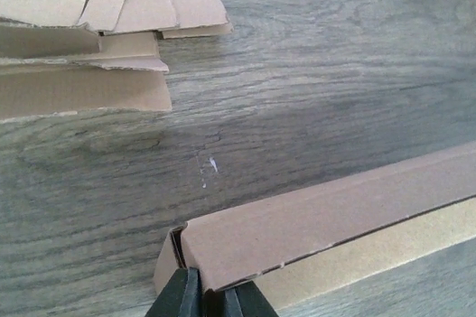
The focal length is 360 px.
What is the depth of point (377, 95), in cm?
30.6
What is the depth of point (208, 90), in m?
0.275
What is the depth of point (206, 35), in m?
0.270
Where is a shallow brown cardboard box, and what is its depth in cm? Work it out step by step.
Location: (348, 215)
Edges: (317, 185), (344, 284)
Size in pixels = √((344 - 317)² + (284 - 185)²) = 103 px
Physical size ≈ 3.2 cm
Depth = focal length × physical size / size in pixels = 360 × 3.2 / 103 = 11.2 cm
